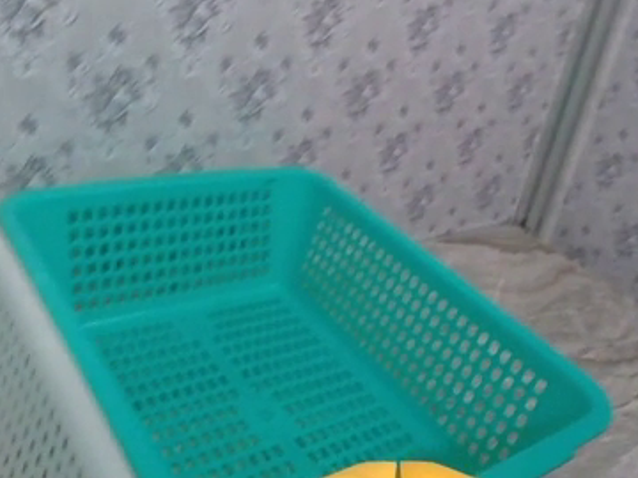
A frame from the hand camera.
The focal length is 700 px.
distance camera to the teal basket near (275, 349): 55 cm
distance camera to the spot at (427, 425): 49 cm
distance camera to the spot at (146, 269): 56 cm
distance camera to the spot at (408, 278): 52 cm
distance camera to the spot at (107, 473): 30 cm
